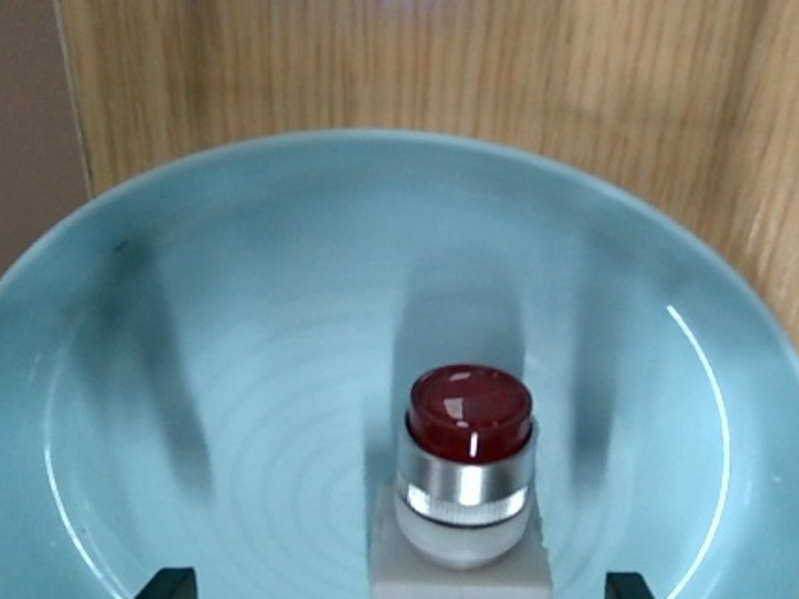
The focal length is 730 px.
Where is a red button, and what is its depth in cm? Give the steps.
Position in the image: (468, 411)
Opposite edges: (407, 413), (530, 413)
Size in pixels = 530 - 407 = 123 px
True size ≈ 2.4 cm
Depth = focal length · true size / size in pixels = 730 · 2.4 / 123 = 14.2 cm
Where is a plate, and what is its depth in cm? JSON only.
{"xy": [179, 383], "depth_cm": 16.0}
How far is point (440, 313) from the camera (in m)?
0.152
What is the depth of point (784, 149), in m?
0.138
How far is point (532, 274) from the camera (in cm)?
14.5
